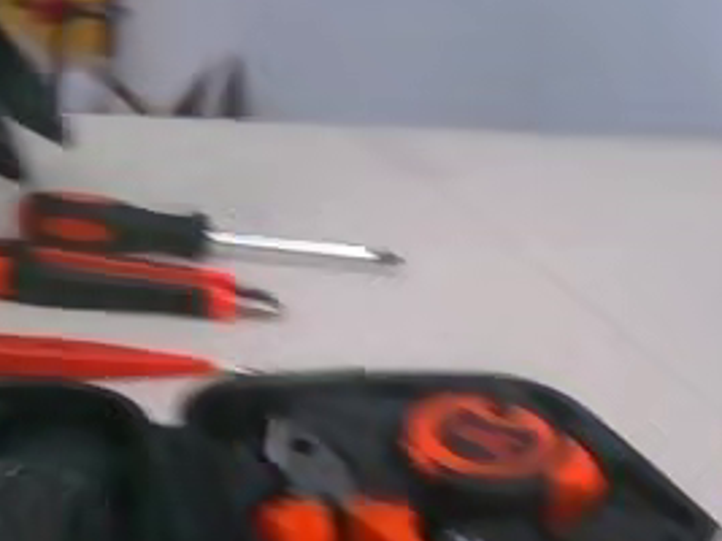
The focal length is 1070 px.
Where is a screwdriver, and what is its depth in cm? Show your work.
Pixel: (74, 220)
Opposite edges: (19, 214), (393, 253)
Apparent size = √((393 − 19)² + (253 − 214)²) = 376 px
Physical size ≈ 18.3 cm
Depth = focal length × physical size ÷ apparent size = 1070 × 18.3 ÷ 376 = 52.1 cm
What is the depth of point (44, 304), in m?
0.455
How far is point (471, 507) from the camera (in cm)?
31.8
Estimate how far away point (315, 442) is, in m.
0.340
